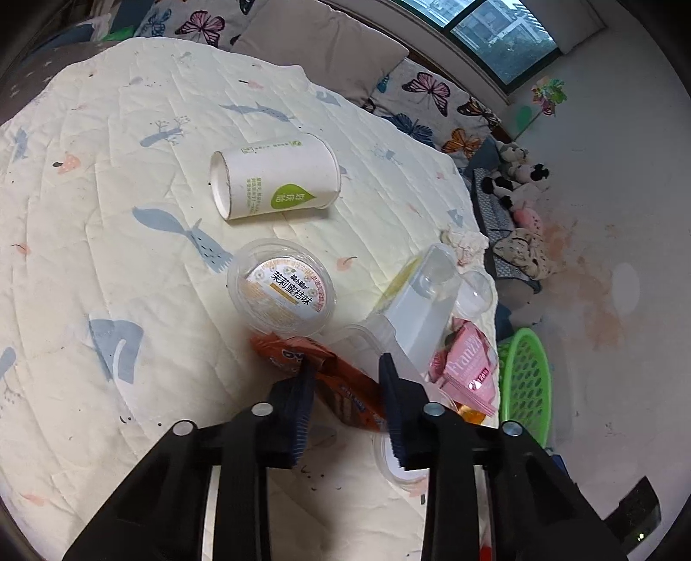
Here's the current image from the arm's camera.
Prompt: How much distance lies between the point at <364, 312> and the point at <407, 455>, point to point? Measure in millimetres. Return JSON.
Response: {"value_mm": 164}

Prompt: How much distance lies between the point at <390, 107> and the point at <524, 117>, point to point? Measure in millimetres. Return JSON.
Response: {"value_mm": 961}

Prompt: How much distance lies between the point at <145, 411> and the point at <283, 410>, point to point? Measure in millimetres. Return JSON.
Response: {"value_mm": 109}

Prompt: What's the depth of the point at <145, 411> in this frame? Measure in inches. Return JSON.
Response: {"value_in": 4.5}

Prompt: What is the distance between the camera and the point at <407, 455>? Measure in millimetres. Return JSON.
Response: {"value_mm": 65}

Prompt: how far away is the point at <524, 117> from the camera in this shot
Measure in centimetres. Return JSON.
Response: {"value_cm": 103.4}

